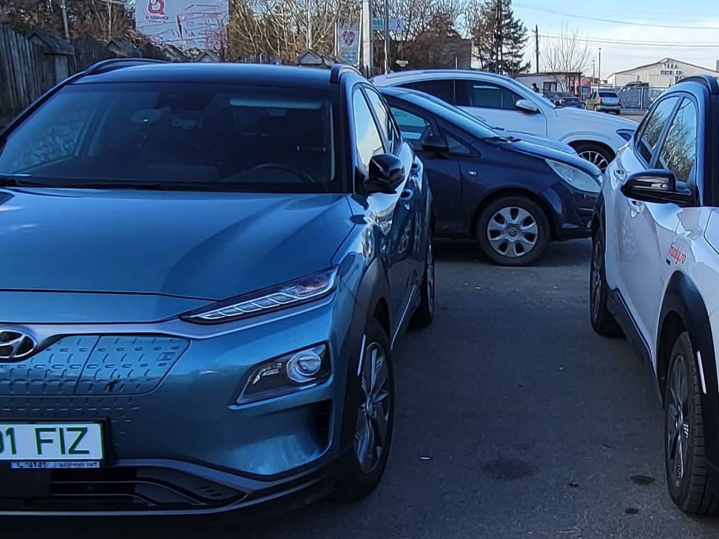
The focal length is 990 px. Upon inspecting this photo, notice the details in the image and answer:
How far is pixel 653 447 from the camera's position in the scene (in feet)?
13.6

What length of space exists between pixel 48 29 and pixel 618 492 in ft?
31.7

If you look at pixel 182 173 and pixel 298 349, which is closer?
pixel 298 349

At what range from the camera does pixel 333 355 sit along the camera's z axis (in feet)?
10.4

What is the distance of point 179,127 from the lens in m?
4.57

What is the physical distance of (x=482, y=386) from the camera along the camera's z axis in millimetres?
5109

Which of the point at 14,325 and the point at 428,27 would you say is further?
the point at 428,27

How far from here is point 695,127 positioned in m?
4.35

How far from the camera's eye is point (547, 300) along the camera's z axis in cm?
711

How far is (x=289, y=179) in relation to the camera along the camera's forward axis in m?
4.29

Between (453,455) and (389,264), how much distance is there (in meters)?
0.88

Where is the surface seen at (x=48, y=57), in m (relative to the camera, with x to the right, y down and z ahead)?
(-3.28, -2.28, 11.32)

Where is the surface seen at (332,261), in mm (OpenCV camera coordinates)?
(-86, -27, 3425)

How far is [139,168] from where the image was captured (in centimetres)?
438

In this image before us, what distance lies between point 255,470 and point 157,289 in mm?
613

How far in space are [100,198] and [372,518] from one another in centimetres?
158

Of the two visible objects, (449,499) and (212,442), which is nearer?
(212,442)

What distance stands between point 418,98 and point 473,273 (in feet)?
5.50

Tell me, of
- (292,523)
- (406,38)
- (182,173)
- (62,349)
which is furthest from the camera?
(406,38)

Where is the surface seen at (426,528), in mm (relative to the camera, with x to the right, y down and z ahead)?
(236, 906, 3469)

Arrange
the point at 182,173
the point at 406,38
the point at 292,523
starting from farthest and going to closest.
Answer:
the point at 406,38, the point at 182,173, the point at 292,523

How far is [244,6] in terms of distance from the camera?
51295mm

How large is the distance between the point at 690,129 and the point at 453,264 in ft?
13.8
